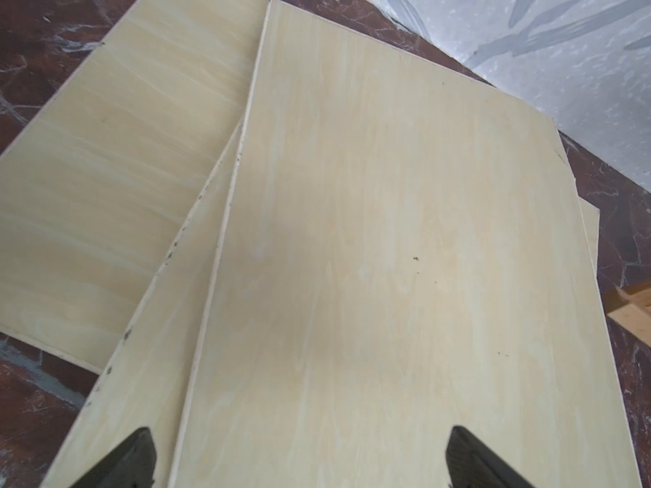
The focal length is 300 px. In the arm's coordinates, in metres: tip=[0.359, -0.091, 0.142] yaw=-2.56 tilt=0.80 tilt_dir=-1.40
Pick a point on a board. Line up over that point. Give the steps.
Board: at (406, 313)
Spot straight below the gripper: (248, 407)
Error right in the image ≈ 0.103 m
Error up in the image ≈ 0.049 m
Image right, in the arm's axes = (cos(yaw), sin(yaw)) = (cos(-2.56), sin(-2.56)) = (-0.836, -0.549)
Image up, in the arm's axes = (-sin(yaw), cos(yaw)) = (0.549, -0.836)
Move = error right · image right + error up · image up = 0.103 · (-0.836, -0.549) + 0.049 · (0.549, -0.836) = (-0.059, -0.098) m
New position = tip + move = (0.359, -0.091) + (-0.059, -0.098) = (0.300, -0.189) m
Distance to move = √((-0.059)² + (-0.098)²) = 0.114 m
Lined up before moving (within 0.02 m)? 0.114 ≥ 0.02, so no
